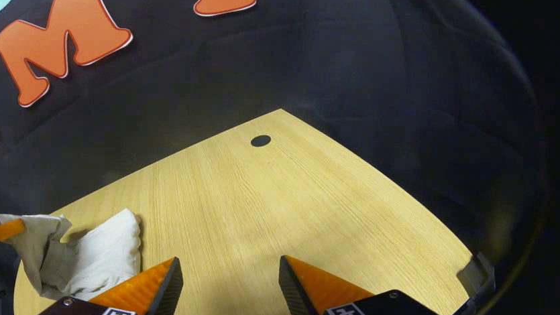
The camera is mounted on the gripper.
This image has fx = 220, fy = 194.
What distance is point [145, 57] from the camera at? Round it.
0.39 m, roughly.

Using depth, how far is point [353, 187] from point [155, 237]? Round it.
Best guess: 0.41 m.

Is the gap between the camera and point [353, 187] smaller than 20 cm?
No.

